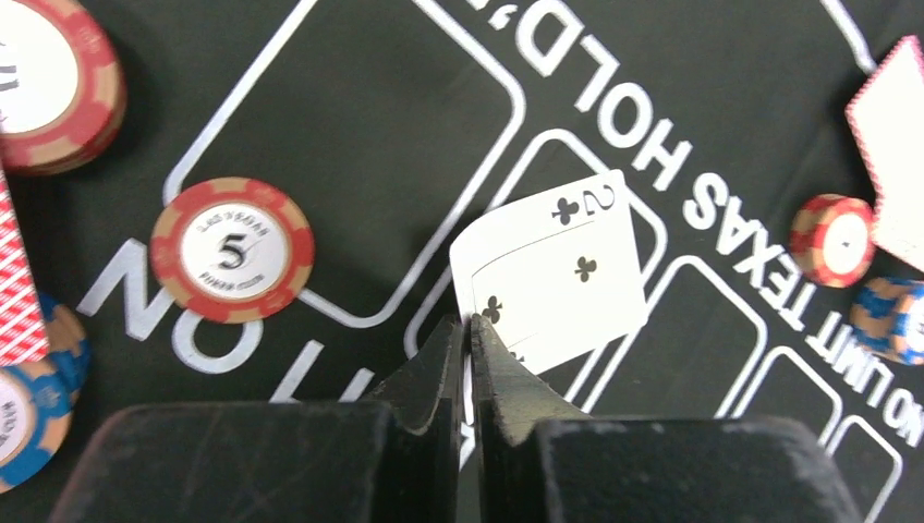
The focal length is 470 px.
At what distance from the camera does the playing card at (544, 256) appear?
Looks like 16.2 cm.

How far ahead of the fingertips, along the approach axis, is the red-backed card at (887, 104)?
Still 11.7 cm.

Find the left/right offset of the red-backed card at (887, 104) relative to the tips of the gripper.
19.2 cm to the right, roughly.

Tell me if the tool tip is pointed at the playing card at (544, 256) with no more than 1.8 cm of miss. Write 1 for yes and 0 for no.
0

